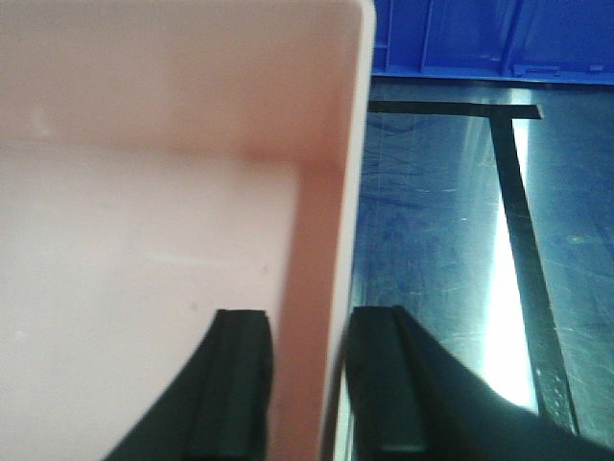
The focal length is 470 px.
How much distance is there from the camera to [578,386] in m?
0.248

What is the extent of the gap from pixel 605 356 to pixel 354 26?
0.717 feet

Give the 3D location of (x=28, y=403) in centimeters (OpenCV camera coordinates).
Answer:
(-11.5, 7.9, 20.3)

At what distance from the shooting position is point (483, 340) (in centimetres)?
26.8

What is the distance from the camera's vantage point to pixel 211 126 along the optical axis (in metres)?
0.237

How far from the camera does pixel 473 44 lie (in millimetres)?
381

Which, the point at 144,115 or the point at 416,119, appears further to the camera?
the point at 416,119

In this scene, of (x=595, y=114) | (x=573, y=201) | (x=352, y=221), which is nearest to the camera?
(x=352, y=221)

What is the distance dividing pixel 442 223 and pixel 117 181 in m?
0.206

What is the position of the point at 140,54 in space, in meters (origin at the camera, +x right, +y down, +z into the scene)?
(-0.070, -0.069, 0.207)

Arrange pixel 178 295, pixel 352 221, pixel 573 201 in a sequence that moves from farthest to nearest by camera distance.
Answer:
pixel 573 201 → pixel 178 295 → pixel 352 221

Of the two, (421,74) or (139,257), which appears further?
(421,74)

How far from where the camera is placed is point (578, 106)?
1.279 feet

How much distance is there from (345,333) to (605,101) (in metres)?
0.386

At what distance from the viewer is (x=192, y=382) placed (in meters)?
0.083

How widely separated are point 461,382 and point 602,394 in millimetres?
217

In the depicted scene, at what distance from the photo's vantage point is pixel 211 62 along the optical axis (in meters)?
0.208

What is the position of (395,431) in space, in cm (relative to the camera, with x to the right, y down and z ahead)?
(1.5, 3.5, 7.7)

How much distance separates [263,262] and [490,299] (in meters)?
0.144

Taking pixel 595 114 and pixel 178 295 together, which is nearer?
pixel 178 295

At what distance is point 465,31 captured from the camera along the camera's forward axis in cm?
37.4

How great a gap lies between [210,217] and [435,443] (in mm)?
182

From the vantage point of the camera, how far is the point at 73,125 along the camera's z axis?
0.809 ft
